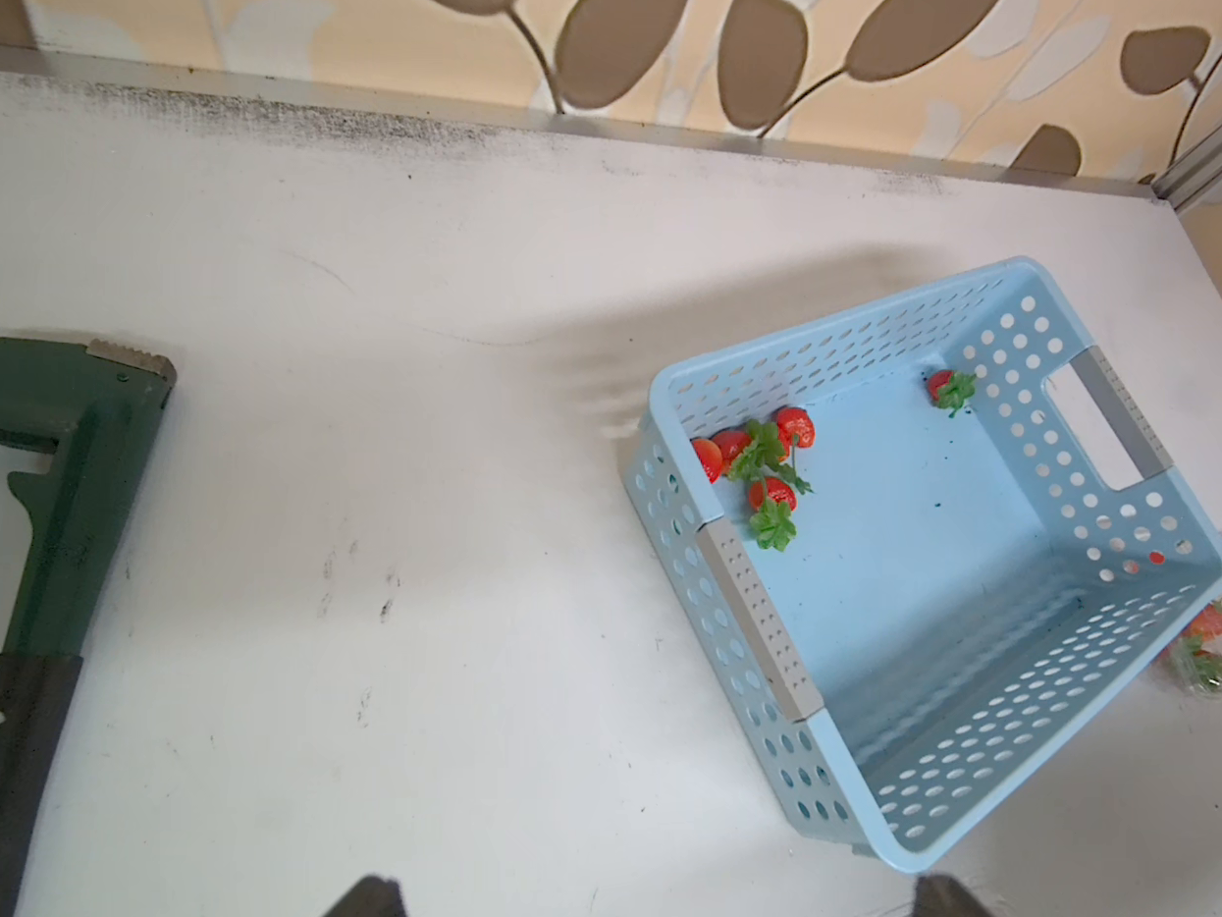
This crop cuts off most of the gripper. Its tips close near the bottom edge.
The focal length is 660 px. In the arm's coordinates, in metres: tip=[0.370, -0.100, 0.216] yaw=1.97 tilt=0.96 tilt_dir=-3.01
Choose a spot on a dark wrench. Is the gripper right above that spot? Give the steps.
Dark wrench: at (26, 613)
Spot straight below the gripper: (486, 880)
Offset right in the image ≈ -0.171 m
Offset up in the image ≈ 0.082 m
Image right, in the arm's axes = (cos(yaw), sin(yaw)) = (cos(1.97), sin(1.97)) = (-0.389, 0.921)
Image up, in the arm's axes = (-sin(yaw), cos(yaw)) = (-0.921, -0.389)
Move = offset right * image right + offset up * image up = -0.171 * (-0.389, 0.921) + 0.082 * (-0.921, -0.389) = (-0.009, -0.189) m
New position = tip + move = (0.370, -0.100) + (-0.009, -0.189) = (0.361, -0.289) m
Distance to move = sqrt((-0.009)^2 + (-0.189)^2) = 0.189 m
Lined up (within 0.02 m)? 0.189 >= 0.02, so no
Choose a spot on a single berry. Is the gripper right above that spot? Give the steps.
Single berry: at (953, 389)
Spot straight below the gripper: (486, 880)
Offset right in the image ≈ 0.269 m
Offset up in the image ≈ 0.271 m
Image right, in the arm's axes = (cos(yaw), sin(yaw)) = (cos(1.97), sin(1.97)) = (-0.389, 0.921)
Image up, in the arm's axes = (-sin(yaw), cos(yaw)) = (-0.921, -0.389)
Move = offset right * image right + offset up * image up = 0.269 * (-0.389, 0.921) + 0.271 * (-0.921, -0.389) = (-0.354, 0.142) m
New position = tip + move = (0.370, -0.100) + (-0.354, 0.142) = (0.016, 0.042) m
Distance to move = sqrt((-0.354)^2 + 0.142^2) = 0.381 m
Lined up (within 0.02 m)? 0.381 >= 0.02, so no
